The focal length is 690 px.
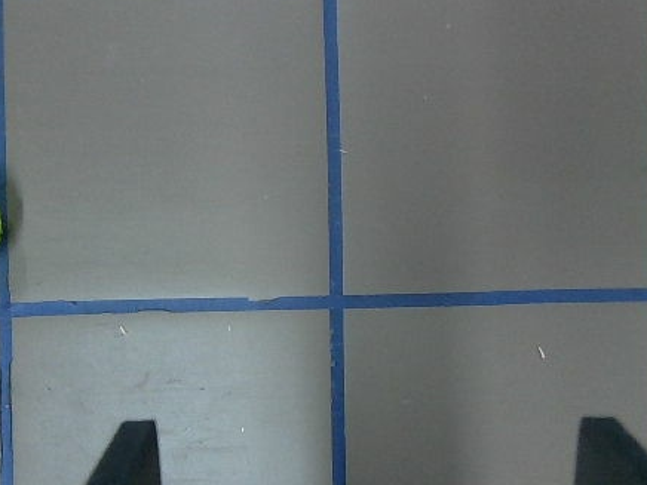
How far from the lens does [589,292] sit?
1.657ft

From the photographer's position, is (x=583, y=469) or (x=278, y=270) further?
(x=278, y=270)

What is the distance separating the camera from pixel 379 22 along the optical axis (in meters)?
0.506

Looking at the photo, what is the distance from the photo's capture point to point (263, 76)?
0.501m

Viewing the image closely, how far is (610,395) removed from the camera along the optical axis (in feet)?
1.651

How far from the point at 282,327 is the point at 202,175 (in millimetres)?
123

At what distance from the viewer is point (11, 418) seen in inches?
19.20

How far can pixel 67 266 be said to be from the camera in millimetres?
492

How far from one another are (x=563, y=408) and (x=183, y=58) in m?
0.372

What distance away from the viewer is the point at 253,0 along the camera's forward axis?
19.80 inches

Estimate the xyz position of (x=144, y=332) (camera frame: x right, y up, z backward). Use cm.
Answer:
(-12.8, -6.5, -49.3)

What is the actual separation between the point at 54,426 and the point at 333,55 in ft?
1.089

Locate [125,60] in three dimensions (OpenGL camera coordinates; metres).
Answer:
(-0.141, 0.130, -0.498)

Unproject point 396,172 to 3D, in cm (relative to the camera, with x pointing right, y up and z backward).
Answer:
(5.3, 5.0, -50.3)

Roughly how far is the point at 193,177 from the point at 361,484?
25.1 centimetres

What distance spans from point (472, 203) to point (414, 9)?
146 mm

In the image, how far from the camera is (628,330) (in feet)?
1.657

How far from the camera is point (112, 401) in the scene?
490 millimetres

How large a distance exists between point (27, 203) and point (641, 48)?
1.499ft

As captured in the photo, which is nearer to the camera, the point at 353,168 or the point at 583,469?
the point at 583,469
